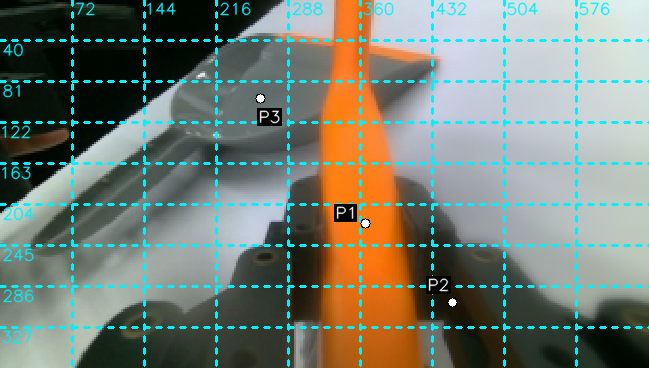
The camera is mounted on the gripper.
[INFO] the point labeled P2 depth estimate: 7.3 centimetres
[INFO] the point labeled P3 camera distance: 26.9 centimetres
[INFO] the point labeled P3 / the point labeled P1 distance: 21.2 centimetres
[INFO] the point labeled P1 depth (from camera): 8.2 centimetres
